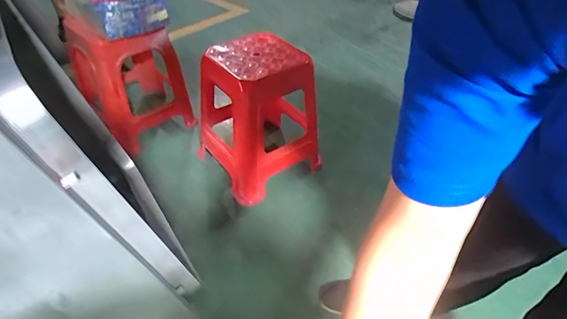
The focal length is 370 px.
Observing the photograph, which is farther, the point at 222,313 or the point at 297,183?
the point at 297,183

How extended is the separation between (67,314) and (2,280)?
0.08 meters

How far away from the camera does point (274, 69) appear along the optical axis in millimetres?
1180

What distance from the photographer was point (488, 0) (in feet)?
0.62

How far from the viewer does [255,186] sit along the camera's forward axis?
1.30 meters

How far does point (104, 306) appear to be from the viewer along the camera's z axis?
1.291ft

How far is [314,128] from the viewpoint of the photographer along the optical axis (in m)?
1.39

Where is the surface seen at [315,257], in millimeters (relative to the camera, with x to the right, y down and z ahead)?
(108, 325, 1245)

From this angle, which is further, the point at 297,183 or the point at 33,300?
the point at 297,183

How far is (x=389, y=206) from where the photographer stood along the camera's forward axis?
0.978 feet

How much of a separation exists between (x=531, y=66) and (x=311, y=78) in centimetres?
113.9

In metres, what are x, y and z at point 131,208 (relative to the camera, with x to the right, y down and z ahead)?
(-0.151, 0.049, 0.373)

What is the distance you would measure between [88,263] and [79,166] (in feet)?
0.32

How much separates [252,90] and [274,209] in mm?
412

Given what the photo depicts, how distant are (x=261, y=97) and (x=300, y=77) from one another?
188 millimetres

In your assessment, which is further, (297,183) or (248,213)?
(297,183)

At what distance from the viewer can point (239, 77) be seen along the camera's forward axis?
1.15m

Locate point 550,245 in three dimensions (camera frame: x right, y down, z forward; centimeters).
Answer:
(38.9, 12.5, 54.7)

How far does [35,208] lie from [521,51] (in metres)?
0.34

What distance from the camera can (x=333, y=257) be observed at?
4.154 feet

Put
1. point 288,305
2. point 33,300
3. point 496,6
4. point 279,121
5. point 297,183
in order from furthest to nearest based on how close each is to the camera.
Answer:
point 279,121 > point 297,183 > point 288,305 > point 33,300 > point 496,6

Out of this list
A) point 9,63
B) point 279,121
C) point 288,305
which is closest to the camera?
point 9,63

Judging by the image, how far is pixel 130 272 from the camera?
390mm
